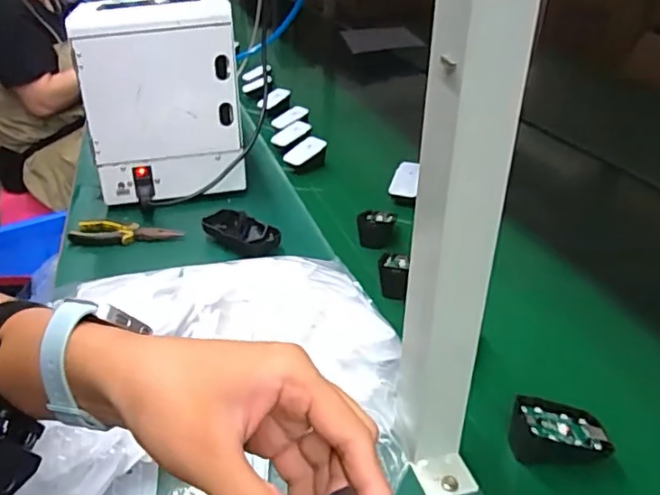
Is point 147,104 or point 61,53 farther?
point 61,53

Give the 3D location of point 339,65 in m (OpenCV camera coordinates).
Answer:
(0.023, -0.545, 1.762)

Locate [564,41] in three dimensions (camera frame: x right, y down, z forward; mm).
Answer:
(761, -686, 2073)

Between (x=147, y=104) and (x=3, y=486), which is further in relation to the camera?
(x=147, y=104)

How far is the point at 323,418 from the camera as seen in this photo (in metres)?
0.266

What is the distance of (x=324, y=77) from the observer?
1778 mm

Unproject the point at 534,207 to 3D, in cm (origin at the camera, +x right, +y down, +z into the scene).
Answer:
(31.7, -6.5, 99.4)

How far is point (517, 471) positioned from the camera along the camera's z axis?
50.0cm

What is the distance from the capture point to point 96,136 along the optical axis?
775 millimetres

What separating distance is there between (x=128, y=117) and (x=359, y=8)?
1.719m

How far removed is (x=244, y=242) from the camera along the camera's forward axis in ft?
2.404

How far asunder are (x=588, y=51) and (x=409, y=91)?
64.9cm

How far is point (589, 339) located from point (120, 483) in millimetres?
448

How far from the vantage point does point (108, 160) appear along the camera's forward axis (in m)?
0.792

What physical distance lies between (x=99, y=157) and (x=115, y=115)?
0.210 feet

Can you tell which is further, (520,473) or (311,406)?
(520,473)

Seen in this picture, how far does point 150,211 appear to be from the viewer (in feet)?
2.644

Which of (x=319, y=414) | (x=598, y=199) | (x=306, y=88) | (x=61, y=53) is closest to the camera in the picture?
(x=319, y=414)

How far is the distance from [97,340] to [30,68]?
1301 mm

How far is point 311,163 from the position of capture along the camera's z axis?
966mm

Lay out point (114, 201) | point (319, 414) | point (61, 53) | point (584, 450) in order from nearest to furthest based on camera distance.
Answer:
point (319, 414) → point (584, 450) → point (114, 201) → point (61, 53)

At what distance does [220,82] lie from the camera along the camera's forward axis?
0.782 m

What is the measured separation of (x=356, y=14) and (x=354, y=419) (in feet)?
7.483
